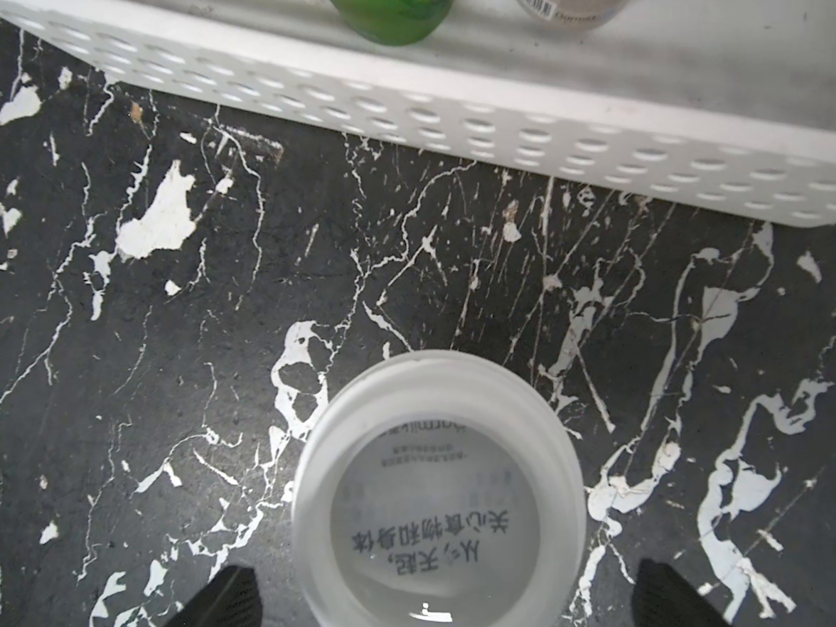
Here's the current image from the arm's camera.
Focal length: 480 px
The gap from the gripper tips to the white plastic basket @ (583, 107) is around four inches.
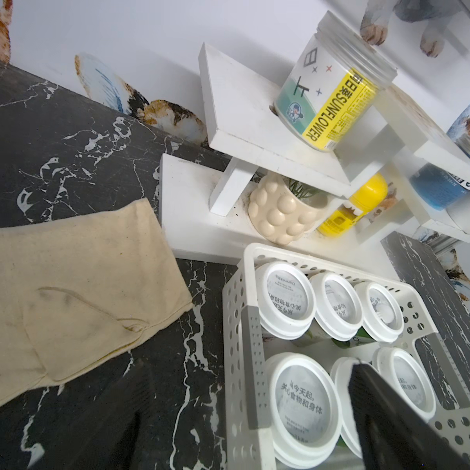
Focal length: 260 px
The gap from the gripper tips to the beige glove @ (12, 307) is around eight inches.
